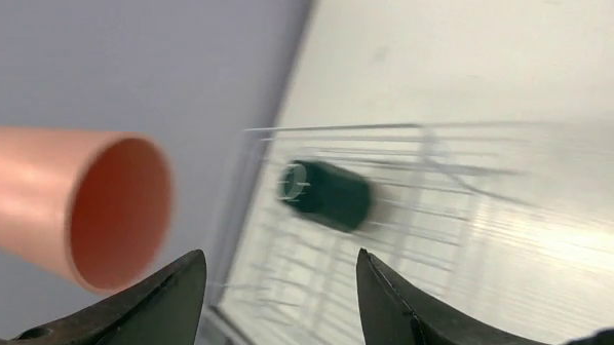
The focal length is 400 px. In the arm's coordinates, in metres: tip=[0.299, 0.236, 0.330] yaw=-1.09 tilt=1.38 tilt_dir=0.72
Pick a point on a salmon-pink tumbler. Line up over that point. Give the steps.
Salmon-pink tumbler: at (106, 207)
Where the gripper would land: (592, 326)
Gap right in the picture ≈ -0.138 m
Gap up in the picture ≈ 0.057 m
Picture right, in the arm's axes = (cos(yaw), sin(yaw)) = (cos(-1.09), sin(-1.09)) = (0.462, -0.887)
Picture up, in the arm's axes = (-sin(yaw), cos(yaw)) = (0.887, 0.462)
Move = gap right × picture right + gap up × picture up = -0.138 × (0.462, -0.887) + 0.057 × (0.887, 0.462) = (-0.013, 0.149) m
New position = tip + move = (0.299, 0.236) + (-0.013, 0.149) = (0.286, 0.385) m
Length of the move = √((-0.013)² + 0.149²) = 0.150 m
Lined up before the move (within 0.02 m)? 0.150 ≥ 0.02, so no
